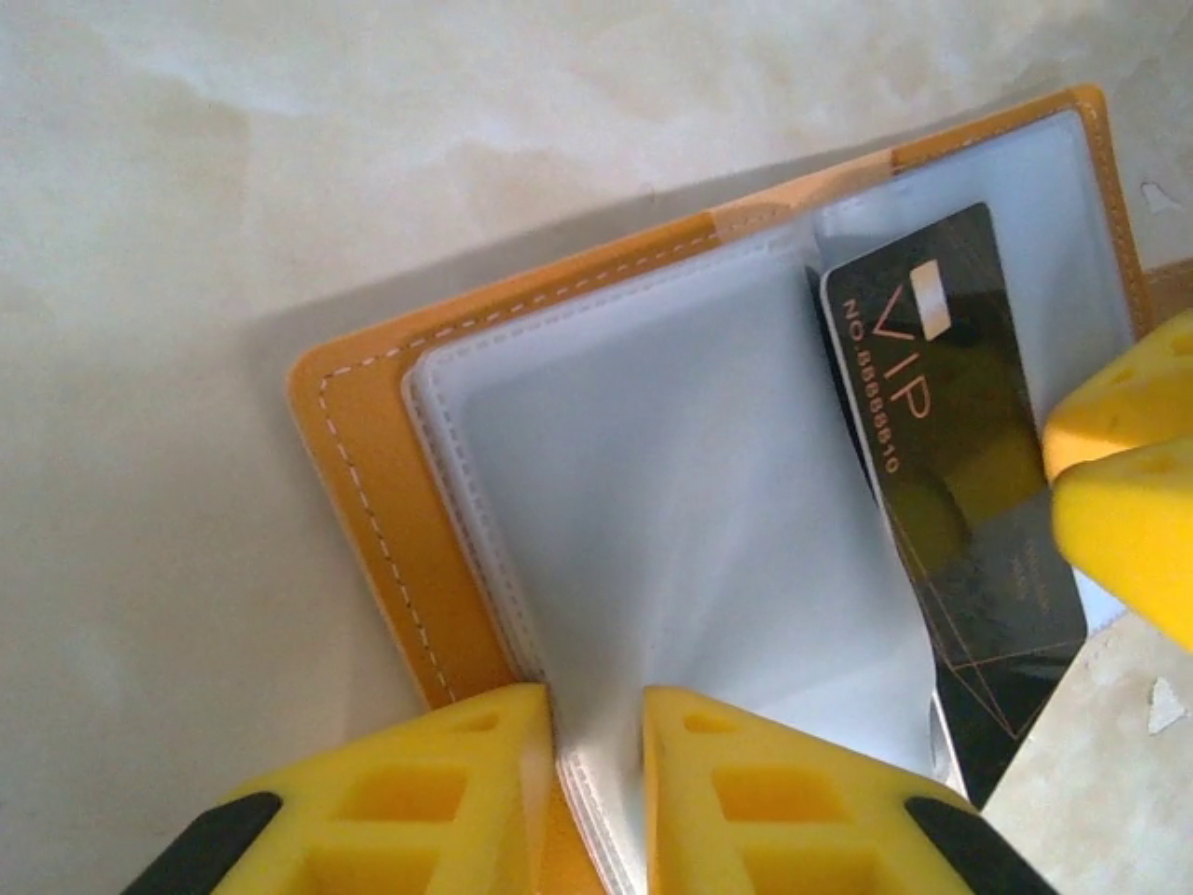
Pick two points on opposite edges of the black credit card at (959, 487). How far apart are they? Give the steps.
Real size ≈ 8.5 cm
Opposite edges: (901, 238), (1018, 741)
Size in the image = √((1018 - 901)² + (741 - 238)²) = 516 px
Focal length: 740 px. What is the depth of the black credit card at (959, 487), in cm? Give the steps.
Distance = focal length × real size / size in the image = 740 × 8.5 / 516 = 12.2 cm
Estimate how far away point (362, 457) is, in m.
0.084
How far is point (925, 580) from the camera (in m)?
0.113
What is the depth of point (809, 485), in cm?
10.5
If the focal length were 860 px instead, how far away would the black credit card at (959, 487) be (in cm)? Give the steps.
Distance = focal length × real size / size in the image = 860 × 8.5 / 516 = 14.2 cm
